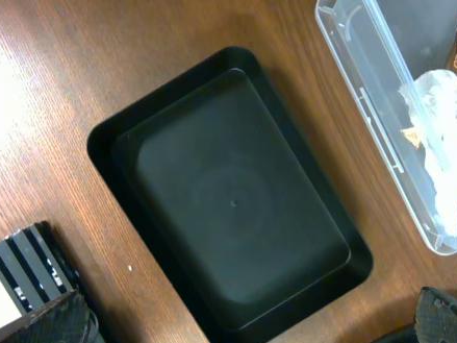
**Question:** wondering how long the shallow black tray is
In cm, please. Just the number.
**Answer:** 28.0

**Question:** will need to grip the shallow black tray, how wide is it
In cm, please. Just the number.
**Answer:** 19.6

